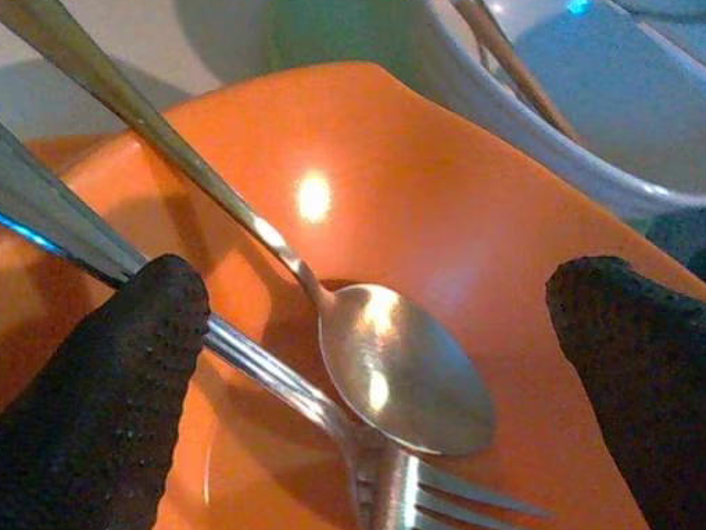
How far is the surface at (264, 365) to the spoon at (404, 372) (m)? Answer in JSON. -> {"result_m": 0.043}
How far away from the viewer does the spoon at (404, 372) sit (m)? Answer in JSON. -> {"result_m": 0.150}
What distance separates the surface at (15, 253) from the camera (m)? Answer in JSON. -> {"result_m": 0.088}
